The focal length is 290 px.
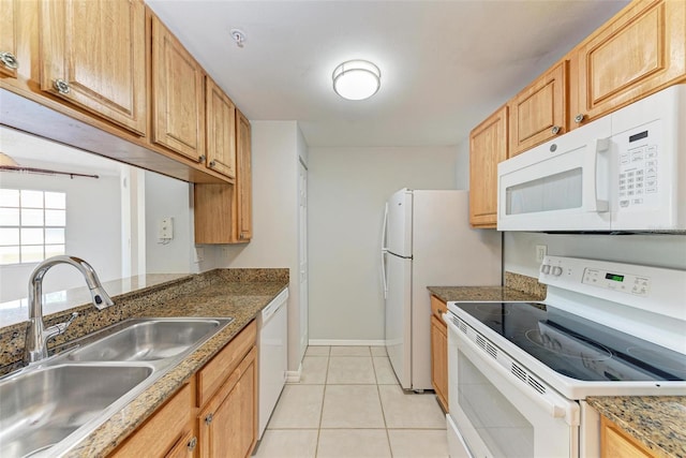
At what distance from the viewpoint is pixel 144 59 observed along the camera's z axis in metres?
1.17

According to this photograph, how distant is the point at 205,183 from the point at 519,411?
2.29m

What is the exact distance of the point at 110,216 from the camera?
9.58 ft

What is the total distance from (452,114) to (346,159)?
50.1 inches

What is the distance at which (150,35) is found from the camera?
121cm

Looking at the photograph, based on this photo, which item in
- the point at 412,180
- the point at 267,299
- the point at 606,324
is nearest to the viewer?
the point at 606,324

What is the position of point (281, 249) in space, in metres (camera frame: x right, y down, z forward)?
(-0.54, 0.18, 2.50)

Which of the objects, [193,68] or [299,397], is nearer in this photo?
[193,68]

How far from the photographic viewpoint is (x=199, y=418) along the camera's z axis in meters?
1.04

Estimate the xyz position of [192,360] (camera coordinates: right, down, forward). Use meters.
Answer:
(-0.53, 0.46, 1.00)

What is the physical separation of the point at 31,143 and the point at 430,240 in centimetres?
291

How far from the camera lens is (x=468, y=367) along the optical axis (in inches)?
58.2

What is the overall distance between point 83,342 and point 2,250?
80.4 inches

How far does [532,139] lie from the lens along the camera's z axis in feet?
4.99

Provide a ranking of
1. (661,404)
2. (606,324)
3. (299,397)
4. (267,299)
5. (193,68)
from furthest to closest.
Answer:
(299,397) > (267,299) > (193,68) > (606,324) > (661,404)

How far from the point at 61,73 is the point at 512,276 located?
264cm

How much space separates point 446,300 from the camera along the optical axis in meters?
1.89

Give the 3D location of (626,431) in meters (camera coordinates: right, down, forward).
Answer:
(0.69, 0.49, 0.69)

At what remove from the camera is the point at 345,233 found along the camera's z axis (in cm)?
328

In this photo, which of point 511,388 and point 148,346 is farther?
point 148,346

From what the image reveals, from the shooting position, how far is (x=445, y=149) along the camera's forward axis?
3.25m

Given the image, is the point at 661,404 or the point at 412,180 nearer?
the point at 661,404

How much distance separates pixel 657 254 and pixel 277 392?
2.25 metres
